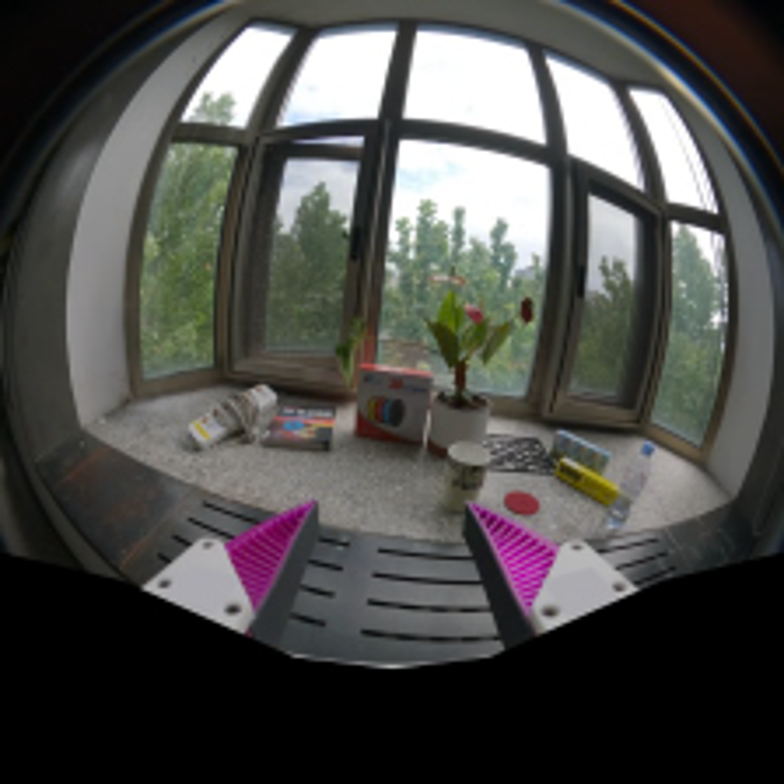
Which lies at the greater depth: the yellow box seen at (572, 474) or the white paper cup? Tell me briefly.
I'd go with the yellow box.

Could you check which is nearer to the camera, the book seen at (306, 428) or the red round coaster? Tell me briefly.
The red round coaster, it seems.

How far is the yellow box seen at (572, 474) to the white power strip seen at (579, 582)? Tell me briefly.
The distance is about 79.6cm.

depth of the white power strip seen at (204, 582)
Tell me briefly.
I'd say 6.7cm.

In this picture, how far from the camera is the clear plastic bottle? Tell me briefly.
48.4cm, roughly.

